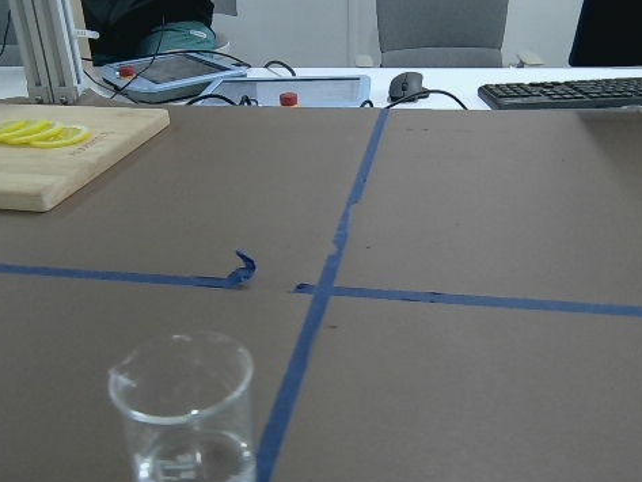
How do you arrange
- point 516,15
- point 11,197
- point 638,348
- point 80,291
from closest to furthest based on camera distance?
point 638,348
point 80,291
point 11,197
point 516,15

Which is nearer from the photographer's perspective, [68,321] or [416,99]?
[68,321]

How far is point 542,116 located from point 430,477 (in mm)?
527

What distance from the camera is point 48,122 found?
622mm

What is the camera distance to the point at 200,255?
42.6 centimetres

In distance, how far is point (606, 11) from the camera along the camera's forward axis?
0.71 metres

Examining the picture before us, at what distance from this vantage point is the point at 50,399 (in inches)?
11.87

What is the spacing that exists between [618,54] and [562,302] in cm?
49.2

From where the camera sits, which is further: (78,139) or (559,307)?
(78,139)

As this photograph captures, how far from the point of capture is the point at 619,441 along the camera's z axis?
0.882 feet

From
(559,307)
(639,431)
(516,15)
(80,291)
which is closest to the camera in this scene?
(639,431)

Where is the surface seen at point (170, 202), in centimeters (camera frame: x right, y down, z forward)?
(-12.2, -3.1, 50.6)

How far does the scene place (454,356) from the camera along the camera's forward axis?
323 mm

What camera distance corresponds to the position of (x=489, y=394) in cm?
29.8

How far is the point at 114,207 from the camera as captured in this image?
0.50 metres

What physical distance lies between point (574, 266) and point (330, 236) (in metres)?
0.16

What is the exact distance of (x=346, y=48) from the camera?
2.58 m

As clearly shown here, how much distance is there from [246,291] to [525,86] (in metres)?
0.90

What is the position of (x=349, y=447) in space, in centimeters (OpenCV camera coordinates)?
(1.2, 8.9, 27.0)

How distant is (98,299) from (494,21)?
2045mm

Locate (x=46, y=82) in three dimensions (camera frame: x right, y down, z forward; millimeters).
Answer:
(-329, -191, 752)

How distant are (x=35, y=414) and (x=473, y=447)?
200 mm
